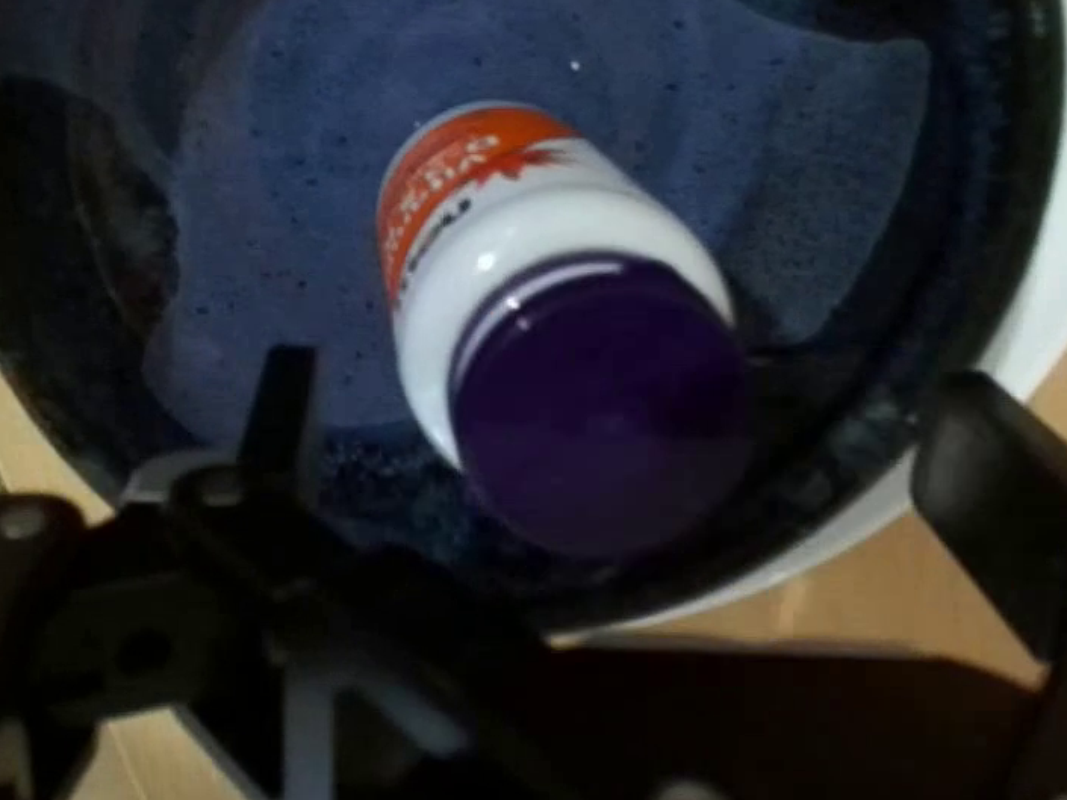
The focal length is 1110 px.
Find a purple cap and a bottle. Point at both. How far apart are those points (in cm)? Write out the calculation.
Purple cap: at (601, 434), depth ≈ 15.1 cm
Bottle: at (560, 306), depth ≈ 14.7 cm
Offset in the image plane ≈ 1.9 cm
Depth offset = 15.1 - 14.7 = 0.4 cm
Total distance = sqrt(offset in the image plane^2 + depth offset^2) = sqrt(1.9^2 + 0.4^2) = 1.9 cm
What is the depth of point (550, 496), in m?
0.153
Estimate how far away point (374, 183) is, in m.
0.232
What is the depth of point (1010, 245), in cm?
21.7
